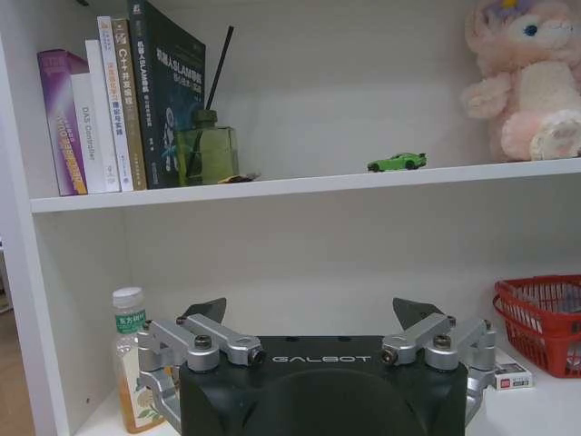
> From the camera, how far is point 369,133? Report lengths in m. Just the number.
0.675
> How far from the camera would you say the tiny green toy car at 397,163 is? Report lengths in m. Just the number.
0.498
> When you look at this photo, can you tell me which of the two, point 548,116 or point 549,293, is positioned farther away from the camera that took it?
point 549,293
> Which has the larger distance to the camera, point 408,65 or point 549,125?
point 408,65
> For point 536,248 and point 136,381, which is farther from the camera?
point 536,248
